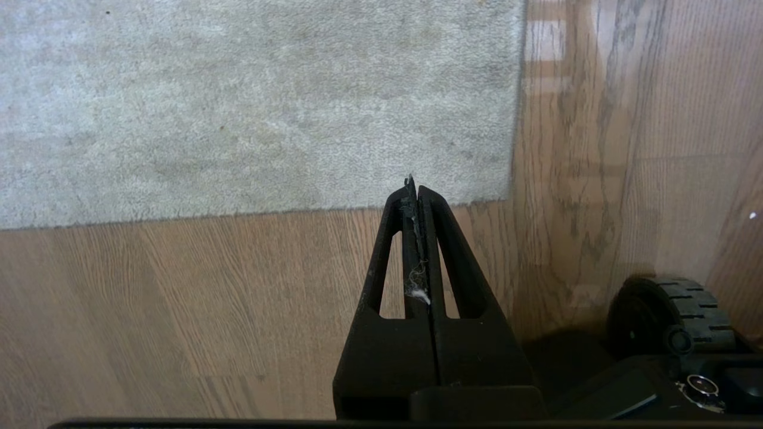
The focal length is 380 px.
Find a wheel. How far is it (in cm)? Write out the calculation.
Location: (658, 304)
Edge pixels: (607, 318), (722, 311)
Apparent size = sqrt((722 - 607)^2 + (318 - 311)^2) = 115 px
Physical size ≈ 13.7 cm
Depth = focal length * physical size / apparent size = 380 * 13.7 / 115 = 45.3 cm
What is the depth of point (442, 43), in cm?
39.9
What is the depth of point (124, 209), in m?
0.501
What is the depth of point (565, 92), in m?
0.427
